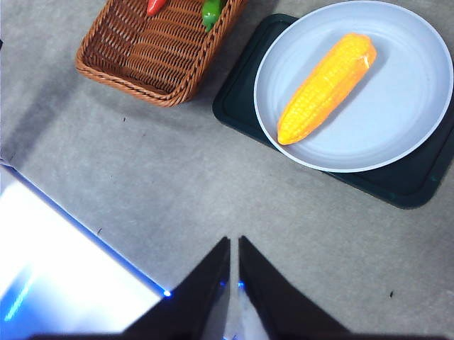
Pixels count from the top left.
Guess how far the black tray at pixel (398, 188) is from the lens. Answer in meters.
0.321m
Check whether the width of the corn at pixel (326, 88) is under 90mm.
yes
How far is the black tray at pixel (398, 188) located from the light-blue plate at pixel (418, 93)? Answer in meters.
0.103m
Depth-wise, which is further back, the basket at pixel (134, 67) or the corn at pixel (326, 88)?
the basket
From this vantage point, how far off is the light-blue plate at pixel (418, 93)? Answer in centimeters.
33.5cm
